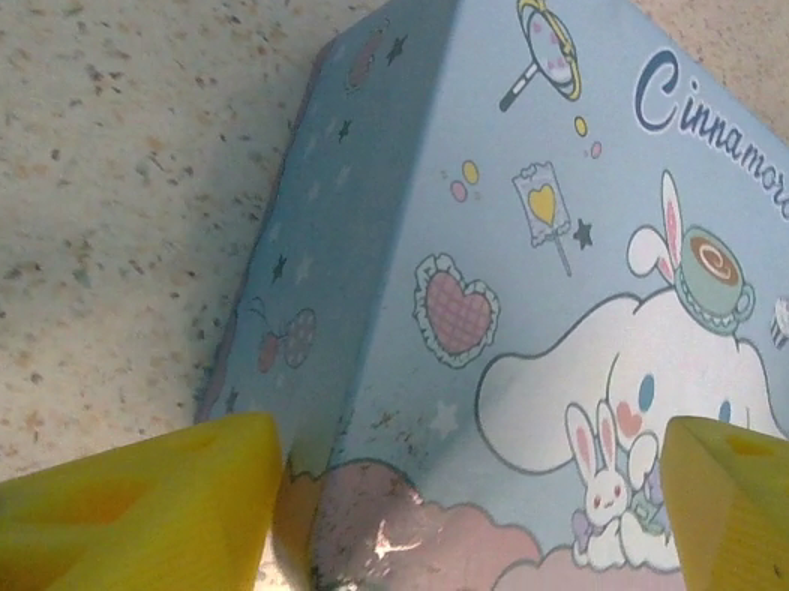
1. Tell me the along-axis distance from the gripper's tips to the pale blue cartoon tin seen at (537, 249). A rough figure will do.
about 0.03 m
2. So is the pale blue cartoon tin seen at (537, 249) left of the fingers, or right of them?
right
